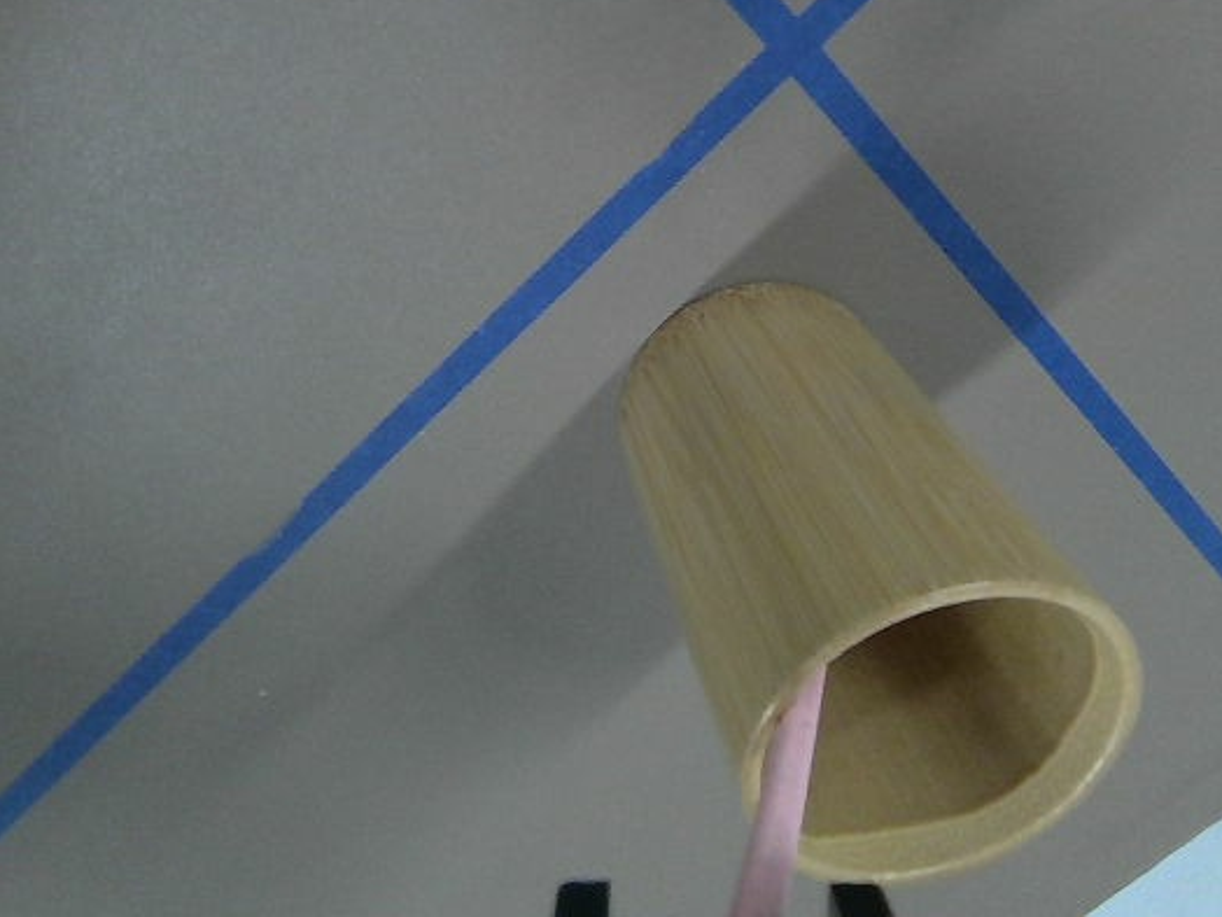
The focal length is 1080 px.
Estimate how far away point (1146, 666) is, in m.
0.400
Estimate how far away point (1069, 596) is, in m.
0.192
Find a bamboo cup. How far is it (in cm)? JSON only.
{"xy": [840, 544], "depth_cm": 20.1}
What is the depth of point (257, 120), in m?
0.249
